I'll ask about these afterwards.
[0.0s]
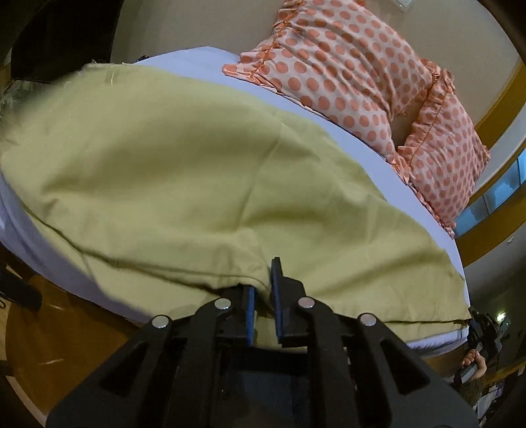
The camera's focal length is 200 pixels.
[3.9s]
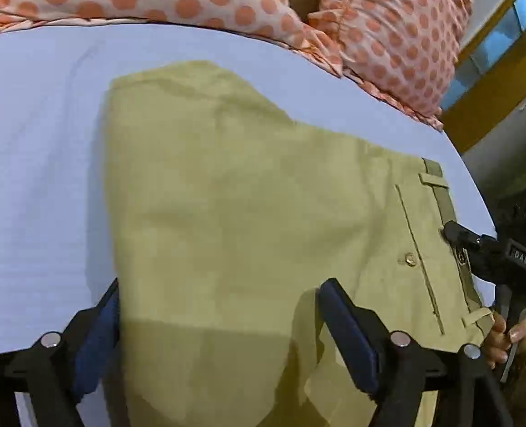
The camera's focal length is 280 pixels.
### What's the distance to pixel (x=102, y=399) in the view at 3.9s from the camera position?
about 8.0 centimeters

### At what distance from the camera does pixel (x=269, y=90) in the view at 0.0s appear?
about 33.2 centimeters

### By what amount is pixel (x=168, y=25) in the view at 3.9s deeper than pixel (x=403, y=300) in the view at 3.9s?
about 6.8 centimeters

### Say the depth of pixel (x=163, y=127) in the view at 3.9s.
about 14.6 centimeters

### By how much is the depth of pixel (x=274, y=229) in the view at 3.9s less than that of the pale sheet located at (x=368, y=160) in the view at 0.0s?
21.3 centimeters

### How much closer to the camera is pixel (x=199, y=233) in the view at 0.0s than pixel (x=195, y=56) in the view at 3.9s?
11.2 centimeters

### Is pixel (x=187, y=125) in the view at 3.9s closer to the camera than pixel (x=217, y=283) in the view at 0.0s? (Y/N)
N

